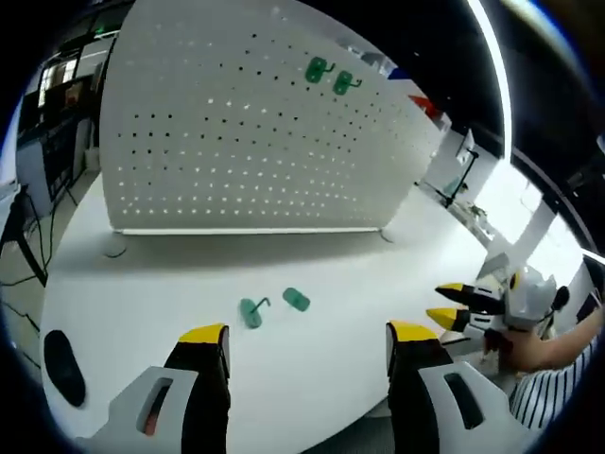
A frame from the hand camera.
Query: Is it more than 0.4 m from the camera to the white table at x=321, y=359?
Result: no
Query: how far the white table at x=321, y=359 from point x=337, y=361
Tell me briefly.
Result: Estimated: 0.024 m.
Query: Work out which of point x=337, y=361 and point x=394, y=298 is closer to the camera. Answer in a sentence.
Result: Point x=337, y=361 is closest.
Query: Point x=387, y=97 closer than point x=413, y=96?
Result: yes
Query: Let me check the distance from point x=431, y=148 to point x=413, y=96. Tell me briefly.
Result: Estimated: 4.006 m.
